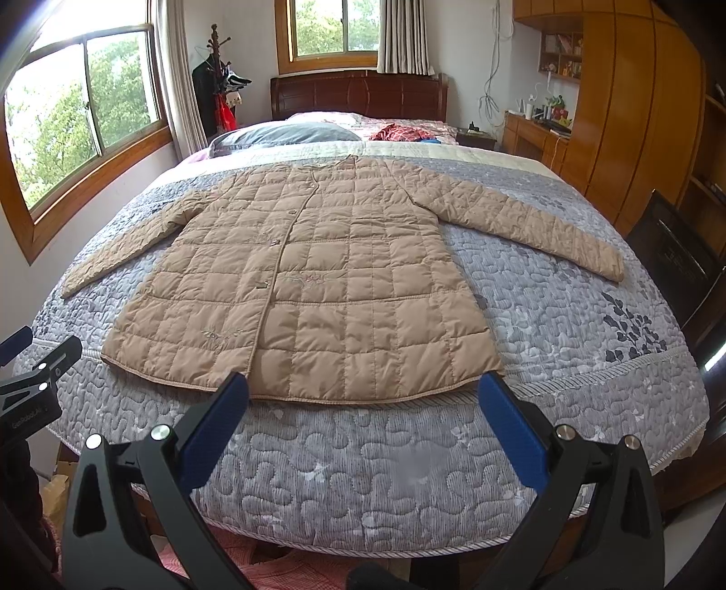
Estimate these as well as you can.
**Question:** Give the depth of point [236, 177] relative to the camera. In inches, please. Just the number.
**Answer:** 22.7

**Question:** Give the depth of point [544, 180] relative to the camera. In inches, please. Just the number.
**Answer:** 24.3

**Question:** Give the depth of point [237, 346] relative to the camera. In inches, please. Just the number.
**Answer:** 10.3

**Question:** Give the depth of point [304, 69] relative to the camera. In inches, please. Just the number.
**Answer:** 80.0

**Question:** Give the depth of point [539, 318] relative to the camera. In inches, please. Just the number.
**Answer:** 12.0

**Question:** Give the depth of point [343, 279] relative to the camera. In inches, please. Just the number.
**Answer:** 13.0

